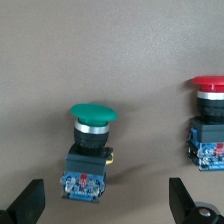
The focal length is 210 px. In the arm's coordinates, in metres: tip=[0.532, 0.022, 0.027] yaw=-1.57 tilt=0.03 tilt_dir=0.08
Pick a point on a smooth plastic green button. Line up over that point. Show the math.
Smooth plastic green button: pixel (93, 113)
Spot straight below the gripper: (107, 175)
Gap right in the image ~ -0.010 m
Gap up in the image ~ 0.052 m
Image right, in the arm's axes = (cos(yaw), sin(yaw)) = (cos(-1.57), sin(-1.57)) = (0.001, -1.000)
Image up, in the arm's axes = (-sin(yaw), cos(yaw)) = (1.000, 0.001)
Move = gap right * image right + gap up * image up = -0.010 * (0.001, -1.000) + 0.052 * (1.000, 0.001) = (0.052, 0.010) m
Target = tip + move = (0.532, 0.022) + (0.052, 0.010) = (0.584, 0.032) m
Length of the move = sqrt(0.052**2 + 0.010**2) = 0.053 m
Lined up before moving (within 0.02 m)? 0.053 >= 0.02, so no
